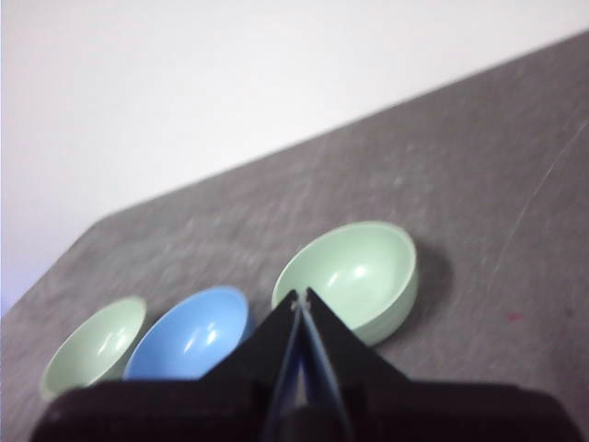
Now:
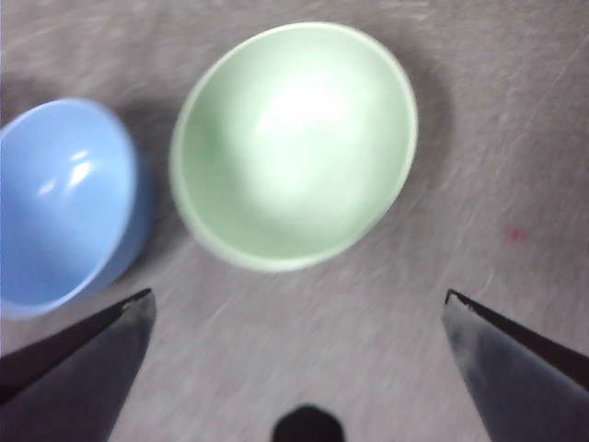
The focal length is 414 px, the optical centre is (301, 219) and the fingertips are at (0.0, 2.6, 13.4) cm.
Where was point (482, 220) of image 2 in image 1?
[488, 314]
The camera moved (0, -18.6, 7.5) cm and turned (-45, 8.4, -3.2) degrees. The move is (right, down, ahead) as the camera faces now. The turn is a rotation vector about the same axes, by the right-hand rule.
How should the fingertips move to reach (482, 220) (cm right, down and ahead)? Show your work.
Same point in image 1: (488, 314)
Lens distortion: small
With the camera's turn undone = (488, 314) rotated by (45, -8.4, 3.2) degrees = (440, -26)
Parallax in y = -26 − 220 = -246 px
Pixels from centre = -26 − 219 = -245 px
Depth = (focal length × move down − pixels from centre × move ahead) / parallax = (414 × (-18.6) − (-245) × 7.5) / (-246) = (-7700.4 − (-1837.5)) / (-246) = -5862.9 / (-246) = 23.8 cm
Right of the camera = (x − centre x) × depth / focal length = (482 − 301) × 23.8 / 414 = 10.4 cm
Down from the camera = (y − centre y) × depth / focal length = (220 − 219) × 23.8 / 414 = 0.1 cm
From the fingertips = (right, down, depth) − fingertips = (10.4, 0.1, 23.8) − (0.0, 2.6, 13.4) = (10.4, -2.5, 10.4) cm
Between the fingers? no
